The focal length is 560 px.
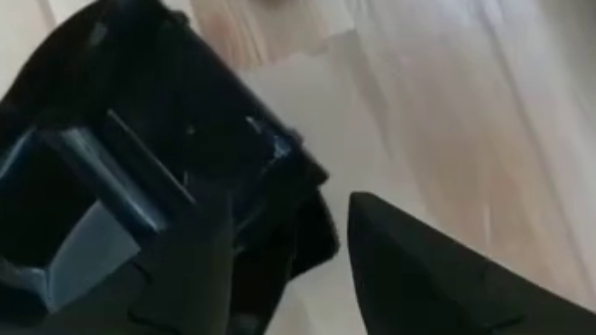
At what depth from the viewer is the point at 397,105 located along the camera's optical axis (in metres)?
0.165

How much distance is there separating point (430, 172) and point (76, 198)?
0.324 feet

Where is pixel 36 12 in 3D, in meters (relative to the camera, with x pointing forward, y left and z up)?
(0.168, 0.085, 0.050)

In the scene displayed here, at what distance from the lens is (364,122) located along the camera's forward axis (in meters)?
0.166

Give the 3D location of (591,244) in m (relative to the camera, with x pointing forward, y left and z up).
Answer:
(0.166, -0.081, -0.021)

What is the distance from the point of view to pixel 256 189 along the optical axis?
12.0 cm

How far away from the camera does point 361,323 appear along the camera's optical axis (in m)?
0.173

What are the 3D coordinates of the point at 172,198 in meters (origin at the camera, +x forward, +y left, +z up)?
(0.122, 0.028, -0.007)

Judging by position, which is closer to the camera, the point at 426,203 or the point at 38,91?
the point at 38,91

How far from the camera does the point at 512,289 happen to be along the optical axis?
71 mm

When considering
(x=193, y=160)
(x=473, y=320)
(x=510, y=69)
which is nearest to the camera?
(x=473, y=320)

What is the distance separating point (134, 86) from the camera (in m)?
0.121

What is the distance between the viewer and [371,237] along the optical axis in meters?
0.092

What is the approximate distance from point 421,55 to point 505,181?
0.141ft

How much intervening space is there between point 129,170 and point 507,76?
0.108m

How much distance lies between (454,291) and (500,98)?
0.107 meters

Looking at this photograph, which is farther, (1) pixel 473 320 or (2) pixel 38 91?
(2) pixel 38 91

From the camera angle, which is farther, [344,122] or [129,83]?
[344,122]

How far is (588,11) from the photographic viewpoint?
0.159m

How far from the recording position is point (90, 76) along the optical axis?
0.400ft

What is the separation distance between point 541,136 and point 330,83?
61 mm

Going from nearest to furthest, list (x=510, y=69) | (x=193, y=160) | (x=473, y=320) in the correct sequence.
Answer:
1. (x=473, y=320)
2. (x=193, y=160)
3. (x=510, y=69)
